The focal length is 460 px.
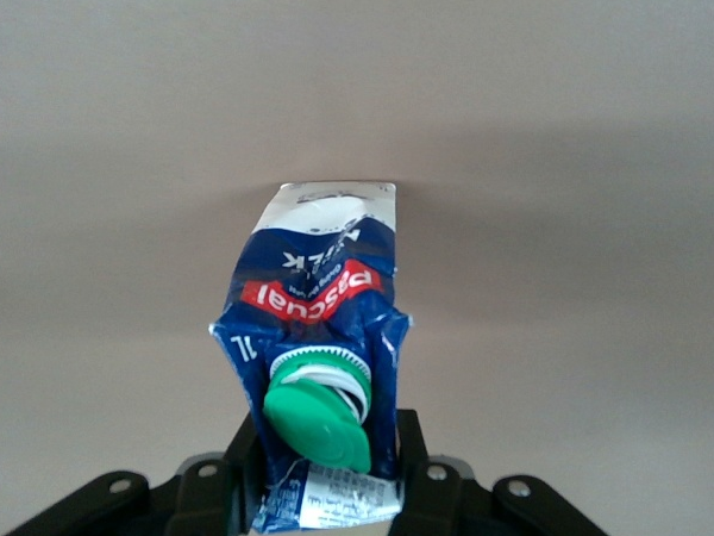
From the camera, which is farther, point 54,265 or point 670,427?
point 670,427

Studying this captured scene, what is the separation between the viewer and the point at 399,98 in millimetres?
295

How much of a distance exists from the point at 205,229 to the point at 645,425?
41.6 cm

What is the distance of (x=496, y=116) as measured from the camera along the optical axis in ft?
0.981

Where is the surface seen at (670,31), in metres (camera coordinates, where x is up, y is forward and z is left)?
(0.146, 0.276, -0.193)

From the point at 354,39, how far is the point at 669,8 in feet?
0.628

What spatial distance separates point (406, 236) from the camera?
1.098 ft

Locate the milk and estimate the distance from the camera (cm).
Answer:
(323, 337), 14.1 cm

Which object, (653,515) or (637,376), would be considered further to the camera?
(653,515)

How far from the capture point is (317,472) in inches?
5.70

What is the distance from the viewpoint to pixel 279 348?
0.139m

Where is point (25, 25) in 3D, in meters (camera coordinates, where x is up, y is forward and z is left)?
(0.146, 0.281, 0.200)

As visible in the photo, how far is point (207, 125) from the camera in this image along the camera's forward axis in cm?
30.4

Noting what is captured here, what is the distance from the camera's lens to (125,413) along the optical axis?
0.408 metres

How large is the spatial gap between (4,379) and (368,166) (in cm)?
35.6

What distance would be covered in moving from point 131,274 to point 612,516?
1.673 ft

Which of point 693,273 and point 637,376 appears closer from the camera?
point 693,273

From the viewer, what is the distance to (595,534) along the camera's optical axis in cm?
9.3
